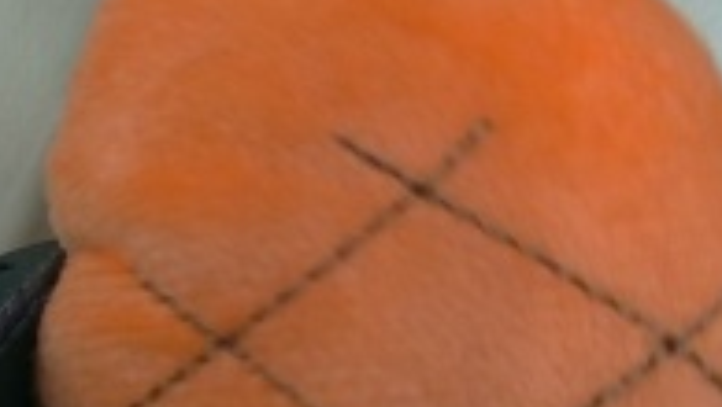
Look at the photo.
[request] Depth estimate for the plush toy at pixel [423, 342], please.
[reply] About 6.4 centimeters.
[request] Could you estimate how far the surface at [27, 24] is from the camera?
[reply] About 12.5 centimeters.
[request] For the log: distance between the surface at [668, 197] and the surface at [290, 220]?
[reply] About 3.1 centimeters.
[request] Need depth of the surface at [290, 220] from the camera.
[reply] About 6.8 centimeters.
[request] How far does the plush toy at pixel [423, 342] sit from the surface at [190, 271]?
[reply] About 2.1 centimeters.
[request] Give me the range from the camera to the surface at [279, 397].
[reply] About 6.5 centimeters.
